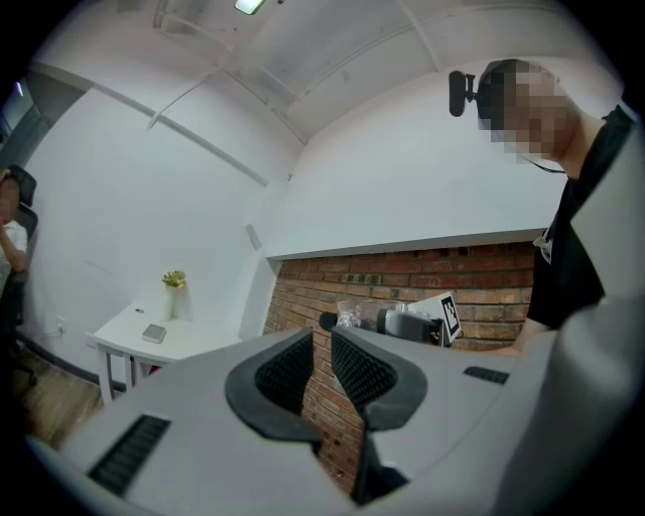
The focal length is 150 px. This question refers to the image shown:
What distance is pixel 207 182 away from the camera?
100.9 cm

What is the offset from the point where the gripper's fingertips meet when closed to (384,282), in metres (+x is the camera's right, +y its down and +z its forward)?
(0.268, 0.063, 0.531)

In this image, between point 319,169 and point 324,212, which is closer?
point 324,212

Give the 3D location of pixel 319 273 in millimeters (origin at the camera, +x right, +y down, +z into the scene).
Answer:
(-14, 107, 941)

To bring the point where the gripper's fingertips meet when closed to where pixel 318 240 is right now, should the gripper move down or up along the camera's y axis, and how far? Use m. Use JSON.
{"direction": "up", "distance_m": 0.144}

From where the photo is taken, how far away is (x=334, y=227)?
0.804m

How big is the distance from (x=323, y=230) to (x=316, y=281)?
0.319 metres

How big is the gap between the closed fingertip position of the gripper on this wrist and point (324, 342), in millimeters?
722

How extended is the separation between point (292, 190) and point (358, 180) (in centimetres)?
76.8

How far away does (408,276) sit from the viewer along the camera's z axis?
22.72 inches

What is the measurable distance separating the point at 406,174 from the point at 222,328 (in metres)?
1.610

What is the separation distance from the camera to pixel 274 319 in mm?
1082

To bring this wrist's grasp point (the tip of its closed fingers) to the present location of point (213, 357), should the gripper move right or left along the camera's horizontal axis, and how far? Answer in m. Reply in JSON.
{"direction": "left", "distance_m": 0.064}

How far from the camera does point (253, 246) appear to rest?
4.275 ft

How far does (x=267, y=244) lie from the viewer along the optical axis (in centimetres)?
124.6

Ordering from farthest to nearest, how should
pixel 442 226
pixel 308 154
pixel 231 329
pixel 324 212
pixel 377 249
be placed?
1. pixel 308 154
2. pixel 231 329
3. pixel 324 212
4. pixel 377 249
5. pixel 442 226

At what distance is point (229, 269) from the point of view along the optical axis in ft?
3.723

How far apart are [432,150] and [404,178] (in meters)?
0.225

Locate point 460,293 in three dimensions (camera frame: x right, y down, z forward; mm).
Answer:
(486, 132, 420)

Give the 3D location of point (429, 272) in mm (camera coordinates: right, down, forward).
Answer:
(423, 64, 524)

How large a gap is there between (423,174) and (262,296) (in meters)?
1.324

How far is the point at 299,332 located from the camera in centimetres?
9.9

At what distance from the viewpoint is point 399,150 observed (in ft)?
2.264

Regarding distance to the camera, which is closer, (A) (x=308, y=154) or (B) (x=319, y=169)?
(B) (x=319, y=169)

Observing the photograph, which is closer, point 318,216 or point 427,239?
point 427,239

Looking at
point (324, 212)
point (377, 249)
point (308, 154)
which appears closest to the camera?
point (377, 249)

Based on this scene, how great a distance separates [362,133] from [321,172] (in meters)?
0.468
